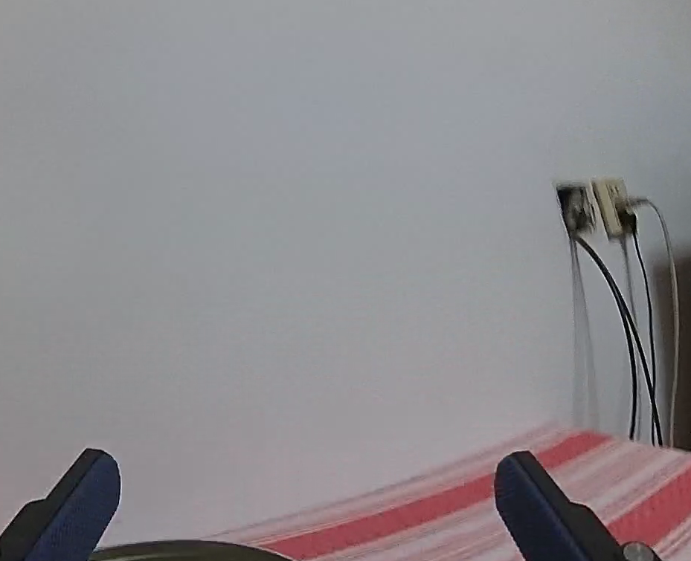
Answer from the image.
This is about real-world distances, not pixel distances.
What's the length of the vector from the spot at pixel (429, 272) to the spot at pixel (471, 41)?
34.8 cm.
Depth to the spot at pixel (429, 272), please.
51.4 cm.
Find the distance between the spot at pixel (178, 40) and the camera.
44.4 cm.
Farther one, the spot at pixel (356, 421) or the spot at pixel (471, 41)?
The spot at pixel (471, 41).
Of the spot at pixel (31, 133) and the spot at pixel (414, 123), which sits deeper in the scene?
The spot at pixel (414, 123).
